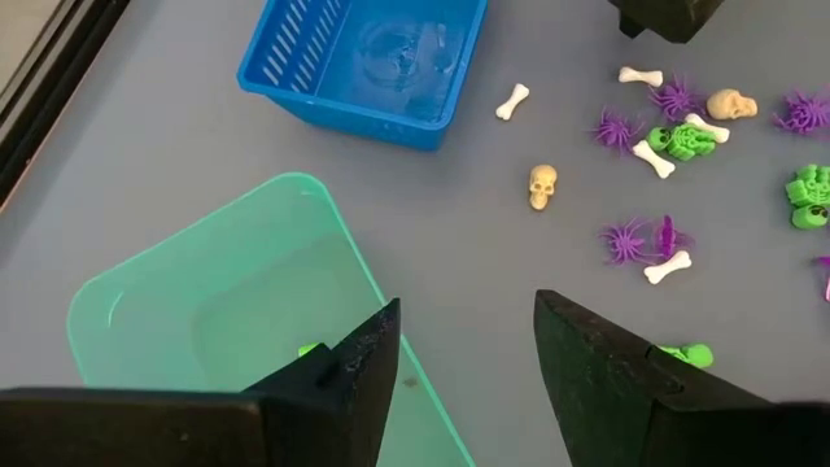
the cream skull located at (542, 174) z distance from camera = 23.4 cm
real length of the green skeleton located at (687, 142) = 3.6 cm
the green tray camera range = 24.3 cm
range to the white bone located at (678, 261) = 22.3 cm
